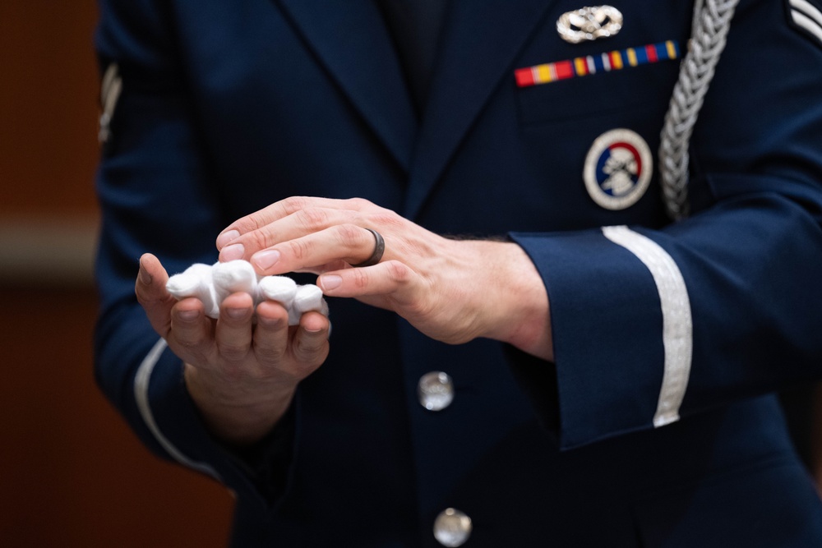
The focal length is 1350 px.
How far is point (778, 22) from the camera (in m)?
0.869
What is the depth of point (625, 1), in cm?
88.3
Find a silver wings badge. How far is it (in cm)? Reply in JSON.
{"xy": [589, 24], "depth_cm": 87.9}
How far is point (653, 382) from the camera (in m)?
0.817
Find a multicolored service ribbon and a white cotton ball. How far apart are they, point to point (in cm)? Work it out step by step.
Multicolored service ribbon: at (596, 63), depth: about 88.1 cm
White cotton ball: at (196, 287), depth: about 70.2 cm
Gap across the image: about 27.3 cm
Depth gap = 88.1 - 70.2 = 17.9 cm
Total distance = sqrt(gap across the image^2 + depth gap^2) = sqrt(27.3^2 + 17.9^2) = 32.6 cm
